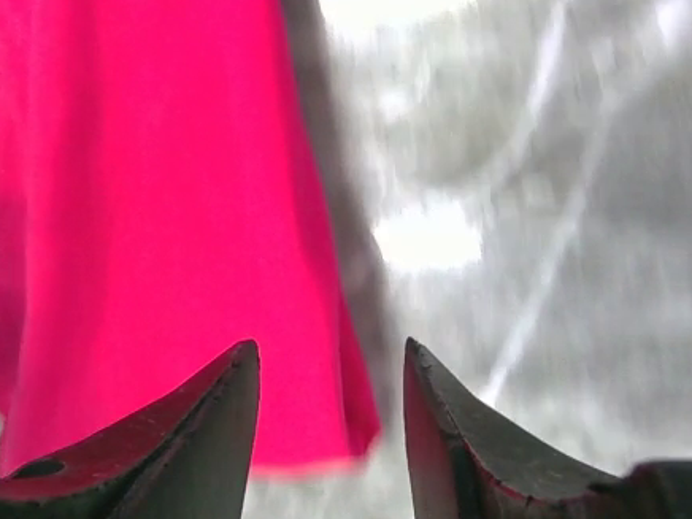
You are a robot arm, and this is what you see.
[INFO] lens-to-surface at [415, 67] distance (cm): 18.6
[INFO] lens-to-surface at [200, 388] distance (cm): 11.1
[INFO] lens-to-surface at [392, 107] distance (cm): 19.3
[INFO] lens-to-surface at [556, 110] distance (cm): 17.5
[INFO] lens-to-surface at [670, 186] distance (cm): 17.1
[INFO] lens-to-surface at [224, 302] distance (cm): 22.3
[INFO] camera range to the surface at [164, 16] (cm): 19.3
